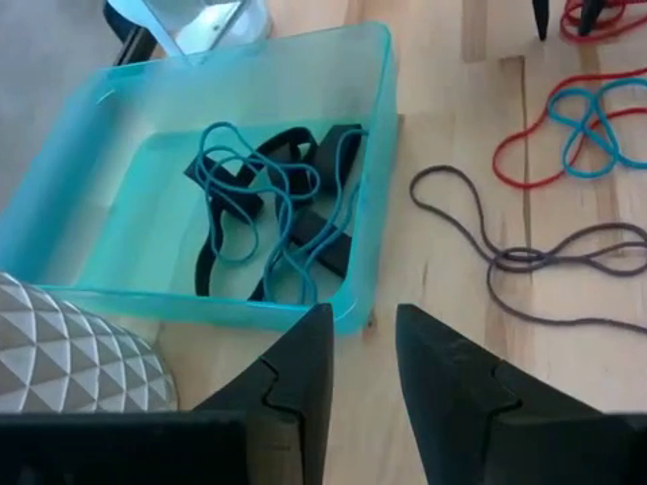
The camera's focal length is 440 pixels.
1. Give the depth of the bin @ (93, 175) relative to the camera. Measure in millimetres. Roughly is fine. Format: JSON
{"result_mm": 367}
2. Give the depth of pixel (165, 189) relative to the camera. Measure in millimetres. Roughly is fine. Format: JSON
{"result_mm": 354}
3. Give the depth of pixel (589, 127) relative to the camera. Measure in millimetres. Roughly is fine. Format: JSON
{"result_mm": 257}
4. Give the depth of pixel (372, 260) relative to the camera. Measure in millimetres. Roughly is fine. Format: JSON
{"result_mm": 238}
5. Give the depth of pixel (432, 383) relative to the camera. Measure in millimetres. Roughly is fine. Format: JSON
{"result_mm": 80}
